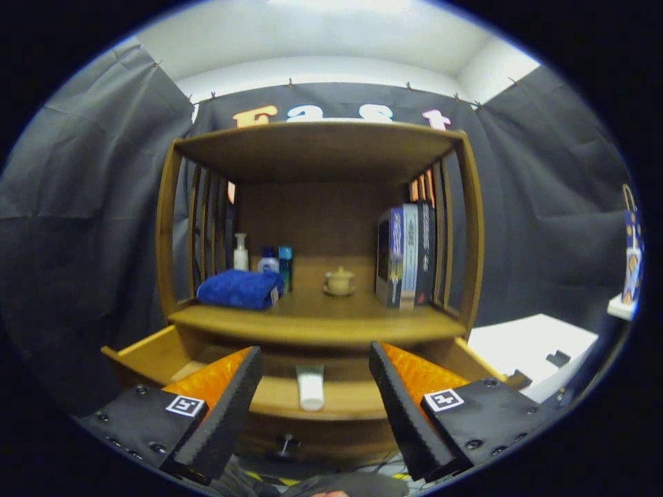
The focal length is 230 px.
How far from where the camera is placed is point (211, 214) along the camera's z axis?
538 millimetres

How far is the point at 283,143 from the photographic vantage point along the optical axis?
394 mm

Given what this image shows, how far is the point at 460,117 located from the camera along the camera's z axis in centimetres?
96.4

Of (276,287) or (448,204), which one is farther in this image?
(276,287)

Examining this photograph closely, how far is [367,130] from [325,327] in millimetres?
401

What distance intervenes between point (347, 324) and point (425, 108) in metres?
1.344

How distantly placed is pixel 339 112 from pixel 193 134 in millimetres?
940

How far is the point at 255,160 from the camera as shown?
47.3 centimetres

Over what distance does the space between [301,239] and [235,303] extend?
0.318 m

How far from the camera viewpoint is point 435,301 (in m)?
0.446

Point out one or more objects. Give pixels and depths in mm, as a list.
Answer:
- folded blue towel (240, 289): 449 mm
- wooden cabinet (320, 148): 423 mm
- small lidded cup (340, 281): 588 mm
- pulled-out drawer (143, 355): 231 mm
- white tube (310, 388): 287 mm

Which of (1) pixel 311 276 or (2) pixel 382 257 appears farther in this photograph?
(1) pixel 311 276

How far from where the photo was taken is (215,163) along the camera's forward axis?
1.483ft

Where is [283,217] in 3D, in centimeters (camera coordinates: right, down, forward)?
(-14.9, -11.4, 69.0)

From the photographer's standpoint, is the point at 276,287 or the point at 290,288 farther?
the point at 290,288

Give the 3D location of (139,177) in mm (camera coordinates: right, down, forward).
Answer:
(-931, -420, 755)

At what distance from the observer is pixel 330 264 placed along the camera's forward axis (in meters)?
0.684

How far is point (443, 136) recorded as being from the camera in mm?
329
